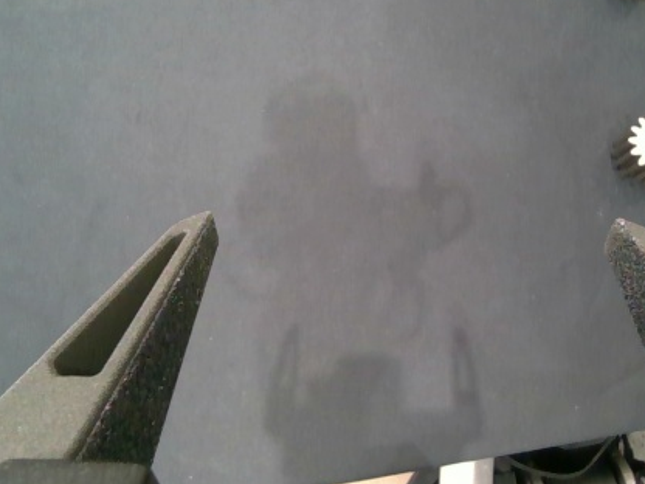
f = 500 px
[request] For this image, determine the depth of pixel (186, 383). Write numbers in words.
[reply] Thirteen inches.
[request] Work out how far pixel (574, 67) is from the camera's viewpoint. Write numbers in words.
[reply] Fourteen inches.
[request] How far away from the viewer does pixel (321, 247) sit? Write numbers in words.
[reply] Thirteen inches.
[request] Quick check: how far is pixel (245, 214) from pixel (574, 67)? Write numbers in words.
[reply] Ten inches.
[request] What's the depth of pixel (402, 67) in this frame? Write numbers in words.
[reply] Fourteen inches.
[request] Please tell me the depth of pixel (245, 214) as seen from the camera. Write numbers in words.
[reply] Fourteen inches.
